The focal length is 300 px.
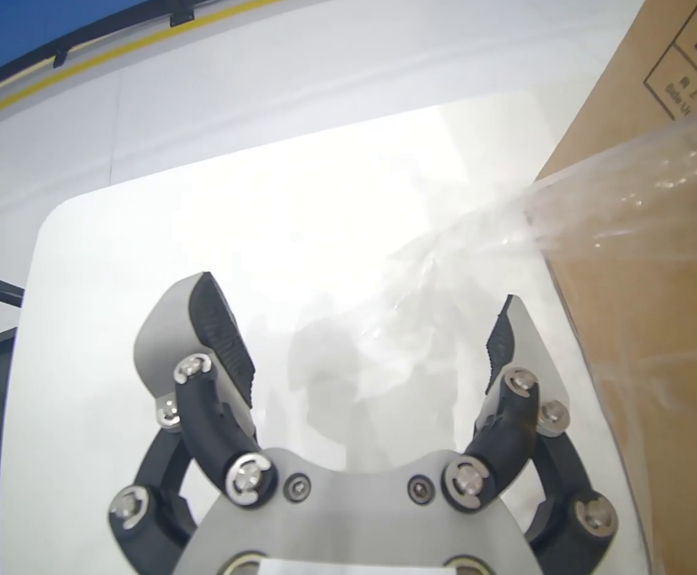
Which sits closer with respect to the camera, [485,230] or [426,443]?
[426,443]

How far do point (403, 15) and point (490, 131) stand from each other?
1551mm

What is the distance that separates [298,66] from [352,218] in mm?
1366

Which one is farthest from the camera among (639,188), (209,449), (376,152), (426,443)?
(376,152)

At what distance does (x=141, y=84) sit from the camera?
1309 mm

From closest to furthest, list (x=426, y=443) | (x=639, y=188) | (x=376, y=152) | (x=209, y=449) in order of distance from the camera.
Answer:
(x=209, y=449) < (x=639, y=188) < (x=426, y=443) < (x=376, y=152)

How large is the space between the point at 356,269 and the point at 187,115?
1388mm

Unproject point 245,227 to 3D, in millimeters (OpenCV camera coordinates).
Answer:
(-76, -45, 219)

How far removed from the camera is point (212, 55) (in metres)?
1.32

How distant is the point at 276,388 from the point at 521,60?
1.53 m

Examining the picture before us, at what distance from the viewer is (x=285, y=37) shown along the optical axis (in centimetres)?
131.0

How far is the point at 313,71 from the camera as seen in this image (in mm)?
1194

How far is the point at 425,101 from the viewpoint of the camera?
1054mm

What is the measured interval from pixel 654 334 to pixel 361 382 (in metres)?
0.14

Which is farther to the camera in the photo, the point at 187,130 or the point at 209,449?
the point at 187,130

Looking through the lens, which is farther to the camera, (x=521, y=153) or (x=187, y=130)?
(x=187, y=130)

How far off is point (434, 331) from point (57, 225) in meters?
0.32

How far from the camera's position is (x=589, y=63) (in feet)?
3.46

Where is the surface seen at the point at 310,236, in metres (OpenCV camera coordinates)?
(-0.026, -0.036, 0.210)

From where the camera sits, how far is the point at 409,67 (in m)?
1.14

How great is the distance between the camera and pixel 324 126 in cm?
106.6

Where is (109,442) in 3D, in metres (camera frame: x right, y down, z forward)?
(-0.147, 0.095, 0.178)

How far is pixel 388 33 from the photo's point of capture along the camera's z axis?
123.4cm
